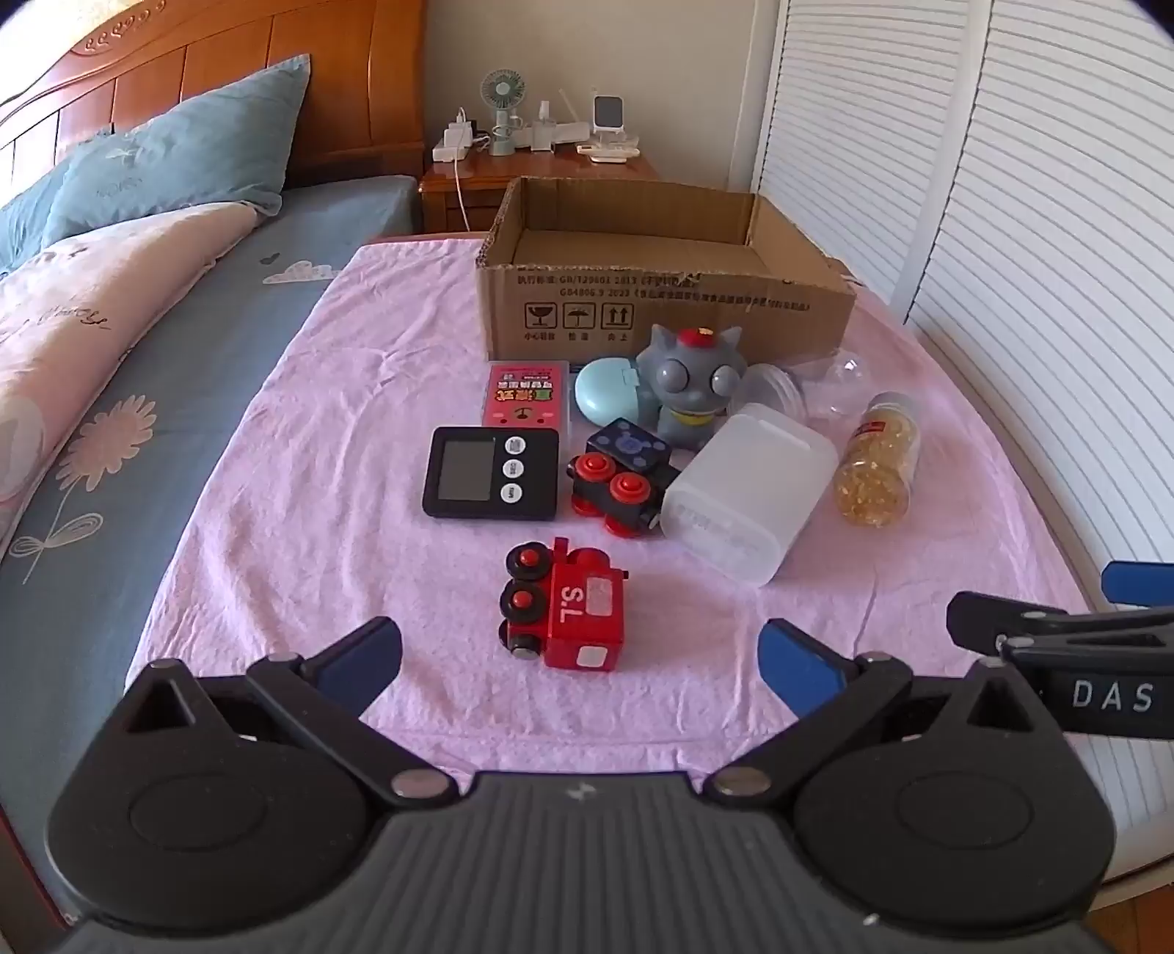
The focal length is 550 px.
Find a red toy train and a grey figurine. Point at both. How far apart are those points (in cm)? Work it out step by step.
Red toy train: pixel (560, 601), depth ≈ 21.2 cm
Grey figurine: pixel (695, 369), depth ≈ 27.7 cm
Gap across the image ≈ 12.6 cm
Depth gap = 27.7 - 21.2 = 6.5 cm
Total distance = sqrt(gap across the image^2 + depth gap^2) = sqrt(12.6^2 + 6.5^2) = 14.2 cm
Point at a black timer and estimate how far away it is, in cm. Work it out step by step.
Location: (483, 472)
Edge pixels: (427, 471), (559, 474)
Size in the image = sqrt((559 - 427)^2 + (474 - 471)^2) = 132 px
Actual size ≈ 7.0 cm
Distance = focal length * actual size / size in the image = 550 * 7.0 / 132 = 29.2 cm
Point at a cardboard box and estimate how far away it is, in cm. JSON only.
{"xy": [629, 282], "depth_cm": 31.7}
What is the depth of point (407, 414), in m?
0.333
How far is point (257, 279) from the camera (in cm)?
65.8
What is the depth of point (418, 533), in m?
0.268
